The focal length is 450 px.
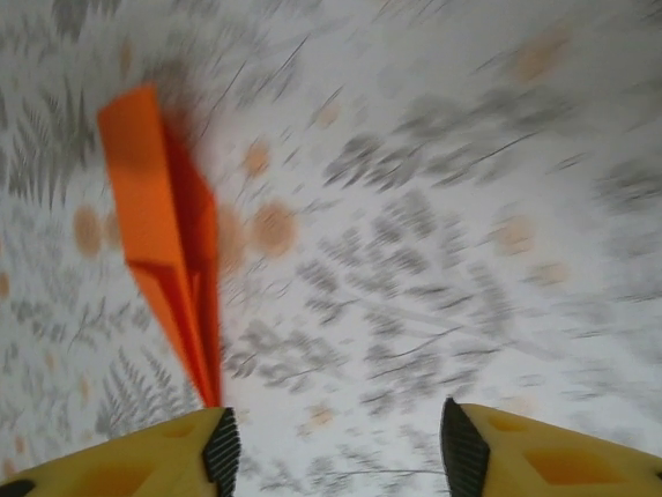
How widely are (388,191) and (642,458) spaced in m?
0.144

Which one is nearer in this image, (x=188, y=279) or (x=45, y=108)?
(x=188, y=279)

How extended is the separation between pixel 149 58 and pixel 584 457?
30.1 centimetres

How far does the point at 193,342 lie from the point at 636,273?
21.9cm

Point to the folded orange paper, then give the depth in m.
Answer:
(165, 254), 0.254 m

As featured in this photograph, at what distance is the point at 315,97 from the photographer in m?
0.213

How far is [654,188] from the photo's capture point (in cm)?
14.2

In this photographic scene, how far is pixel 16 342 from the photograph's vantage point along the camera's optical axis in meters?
0.437

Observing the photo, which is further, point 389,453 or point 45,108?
point 45,108

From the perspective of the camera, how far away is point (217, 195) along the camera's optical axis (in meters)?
0.257

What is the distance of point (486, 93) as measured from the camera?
0.554 feet

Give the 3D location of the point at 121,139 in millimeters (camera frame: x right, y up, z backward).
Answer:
(-123, 64, -266)

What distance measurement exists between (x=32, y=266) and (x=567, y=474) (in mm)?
450

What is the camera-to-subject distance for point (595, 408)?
0.515 feet

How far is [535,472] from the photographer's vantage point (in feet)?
0.210

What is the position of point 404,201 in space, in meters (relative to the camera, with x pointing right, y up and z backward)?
(0.031, 0.020, -0.192)

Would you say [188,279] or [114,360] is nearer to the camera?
[188,279]

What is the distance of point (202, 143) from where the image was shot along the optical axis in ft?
0.854
